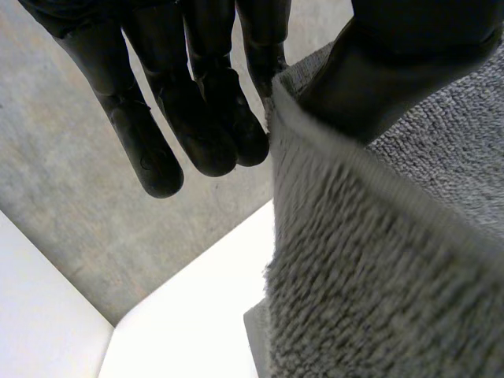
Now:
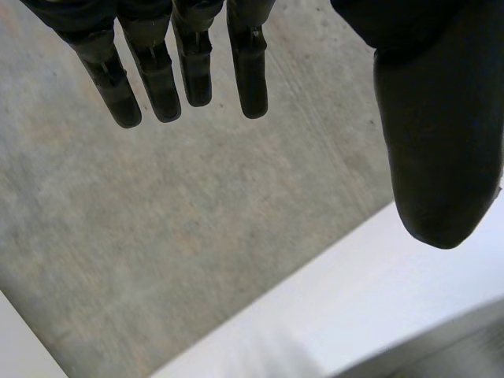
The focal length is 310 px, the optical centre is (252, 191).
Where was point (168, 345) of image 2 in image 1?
[158, 273]
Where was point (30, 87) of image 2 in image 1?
[27, 79]
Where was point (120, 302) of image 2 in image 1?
[118, 243]
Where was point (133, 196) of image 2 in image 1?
[120, 161]
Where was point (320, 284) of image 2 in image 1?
[268, 218]
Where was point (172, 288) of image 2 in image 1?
[158, 230]
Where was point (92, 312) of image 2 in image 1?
[98, 251]
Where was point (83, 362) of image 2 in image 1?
[95, 289]
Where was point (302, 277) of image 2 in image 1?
[257, 215]
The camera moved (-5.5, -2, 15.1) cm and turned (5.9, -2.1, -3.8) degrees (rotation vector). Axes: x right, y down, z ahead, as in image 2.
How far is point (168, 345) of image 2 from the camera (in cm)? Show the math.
Same point in image 1: (158, 273)
Lens distortion: small
Without the rotation = (158, 273) rotated by (-5.9, 2.1, 3.8) degrees = (161, 301)
Shift in y = 301 - 345 = -44 px
Pixels from centre = 301 - 191 = 110 px
Depth = (focal length × move down - pixels from centre × move ahead) / shift = (310 × (-2) - 110 × 15.1) / (-44) = (-620 - 1661) / (-44) = -2281 / (-44) = 51.8 cm
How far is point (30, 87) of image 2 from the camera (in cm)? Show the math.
Same point in image 1: (27, 79)
Lens distortion: small
Without the rotation = (27, 79) rotated by (-5.9, 2.1, 3.8) degrees = (57, 103)
Shift in x = 57 - 30 = 27 px
Pixels from centre = 57 - 252 = -195 px
Depth = (focal length × move right - pixels from centre × move ahead) / shift = (310 × (-5.5) - (-195) × 15.1) / 27 = (-1705 - (-2944.5)) / 27 = 1239.5 / 27 = 45.9 cm
